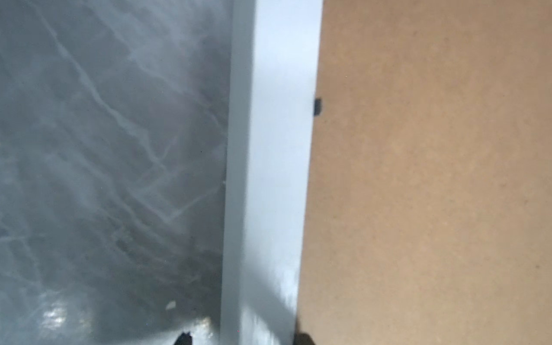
<question>How far from the spot at <49, 188> is the spot at <401, 4>?
Options: 24.7 centimeters | 11.8 centimeters</question>
<answer>11.8 centimeters</answer>
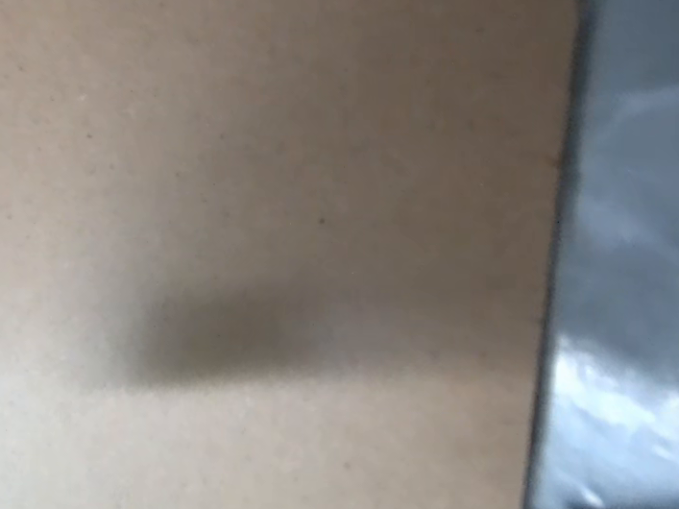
<question>How far from the spot at <230, 26> is the spot at <91, 109>?
Options: 2.6 centimeters | 1.6 centimeters</question>
<answer>2.6 centimeters</answer>
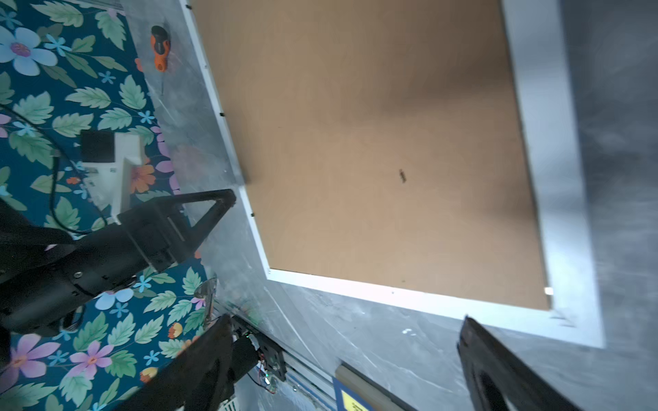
<question>How far from the spot at <132, 344> is the spot at <340, 394>?
Options: 63.4 centimeters | 216.6 centimeters | 95.4 centimeters | 143.8 centimeters</question>
<answer>63.4 centimeters</answer>
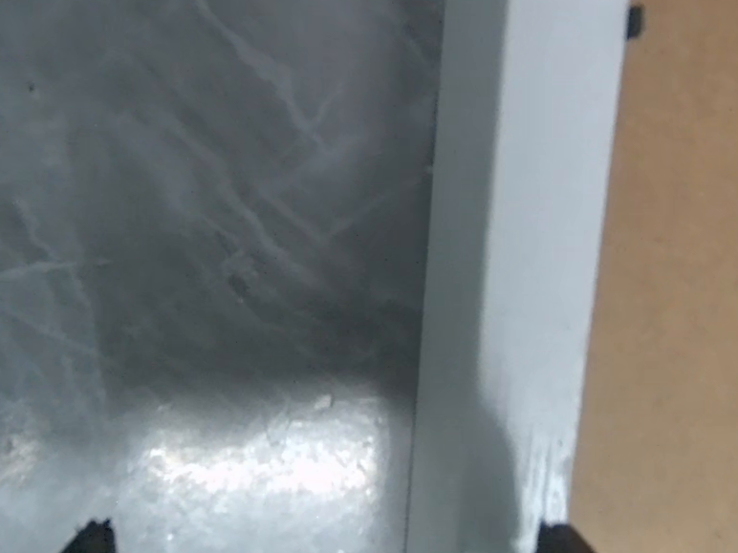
<question>How far from the spot at <305, 53> is the spot at <335, 7>, in cm?</question>
<answer>0.9 centimeters.</answer>
